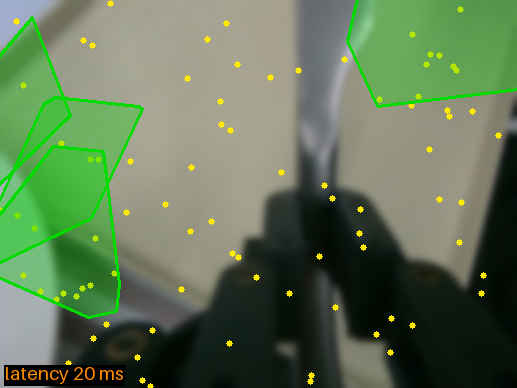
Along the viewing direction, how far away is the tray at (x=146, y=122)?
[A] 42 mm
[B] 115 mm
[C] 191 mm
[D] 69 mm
C
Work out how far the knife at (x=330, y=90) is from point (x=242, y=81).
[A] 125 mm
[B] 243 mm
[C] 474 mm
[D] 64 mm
A
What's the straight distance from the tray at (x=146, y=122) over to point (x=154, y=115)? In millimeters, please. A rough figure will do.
6 mm
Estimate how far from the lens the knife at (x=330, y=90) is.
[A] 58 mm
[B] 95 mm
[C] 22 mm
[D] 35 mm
B
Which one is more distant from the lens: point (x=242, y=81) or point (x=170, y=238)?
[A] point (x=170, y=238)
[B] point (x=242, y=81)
B
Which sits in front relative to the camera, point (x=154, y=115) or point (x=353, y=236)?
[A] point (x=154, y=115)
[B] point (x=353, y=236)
B
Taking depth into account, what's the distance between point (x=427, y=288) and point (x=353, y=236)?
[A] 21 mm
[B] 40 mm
A
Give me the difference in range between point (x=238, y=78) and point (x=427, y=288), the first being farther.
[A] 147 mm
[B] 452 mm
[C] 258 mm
A
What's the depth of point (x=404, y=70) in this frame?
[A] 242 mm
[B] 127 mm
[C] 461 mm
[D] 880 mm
A
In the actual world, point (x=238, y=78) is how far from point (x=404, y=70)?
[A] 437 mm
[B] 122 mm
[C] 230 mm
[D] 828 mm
B
